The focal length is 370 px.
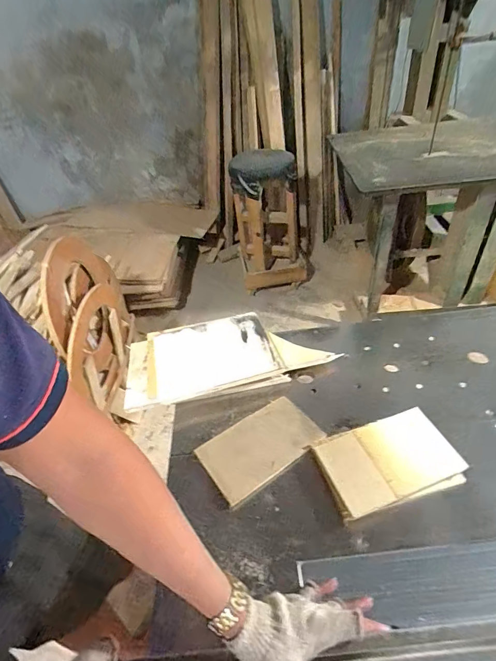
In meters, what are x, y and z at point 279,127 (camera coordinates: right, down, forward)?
(0.218, -1.391, 2.545)

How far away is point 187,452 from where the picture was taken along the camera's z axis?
633 mm

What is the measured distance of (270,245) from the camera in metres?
2.01

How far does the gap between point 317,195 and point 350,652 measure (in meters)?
2.21

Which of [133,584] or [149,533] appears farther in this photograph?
[133,584]

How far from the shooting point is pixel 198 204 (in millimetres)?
2381

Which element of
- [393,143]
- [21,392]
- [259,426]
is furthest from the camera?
[393,143]

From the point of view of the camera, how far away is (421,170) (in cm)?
132.3

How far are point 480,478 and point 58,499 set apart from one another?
0.56 metres

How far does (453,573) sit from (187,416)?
0.47 meters

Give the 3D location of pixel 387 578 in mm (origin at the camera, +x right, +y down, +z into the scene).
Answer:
(179, 318, 476)

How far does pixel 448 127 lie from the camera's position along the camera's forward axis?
1441mm

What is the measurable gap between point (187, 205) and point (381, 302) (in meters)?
1.35

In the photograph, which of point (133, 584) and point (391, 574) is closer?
point (391, 574)

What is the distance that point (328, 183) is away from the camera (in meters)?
2.12

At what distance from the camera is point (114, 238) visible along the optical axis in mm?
2114

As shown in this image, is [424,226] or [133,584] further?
[424,226]

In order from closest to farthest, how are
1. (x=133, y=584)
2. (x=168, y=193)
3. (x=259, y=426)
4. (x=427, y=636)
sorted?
1. (x=427, y=636)
2. (x=259, y=426)
3. (x=133, y=584)
4. (x=168, y=193)

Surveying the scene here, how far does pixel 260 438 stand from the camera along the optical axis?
63.3cm

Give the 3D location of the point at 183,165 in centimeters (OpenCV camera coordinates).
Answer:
(-41.9, -107.6, 241.8)

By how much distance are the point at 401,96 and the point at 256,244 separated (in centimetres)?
93.4

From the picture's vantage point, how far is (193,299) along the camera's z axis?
87.04 inches

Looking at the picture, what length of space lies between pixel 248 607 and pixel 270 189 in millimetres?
1831
